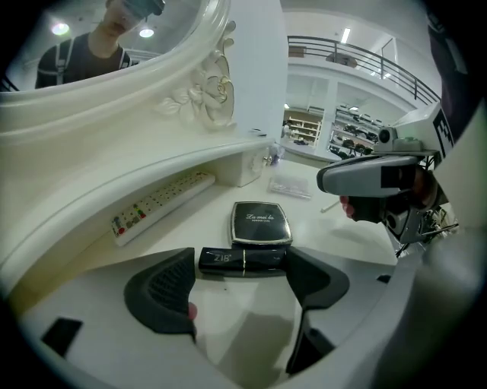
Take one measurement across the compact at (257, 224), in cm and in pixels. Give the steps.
Actual size ≈ 6.6 cm
Opposite edges: (230, 224), (288, 224)
Size in the image = 288 - 230 = 58 px
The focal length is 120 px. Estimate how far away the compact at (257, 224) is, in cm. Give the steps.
Distance from the camera = focal length × actual size / size in the image = 120 × 6.6 / 58 = 13.7 cm
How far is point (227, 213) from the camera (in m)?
0.164
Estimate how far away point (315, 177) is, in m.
0.304
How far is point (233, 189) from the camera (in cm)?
21.9
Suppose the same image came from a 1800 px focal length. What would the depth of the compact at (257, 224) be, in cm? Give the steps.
Distance from the camera = focal length × actual size / size in the image = 1800 × 6.6 / 58 = 204.8 cm
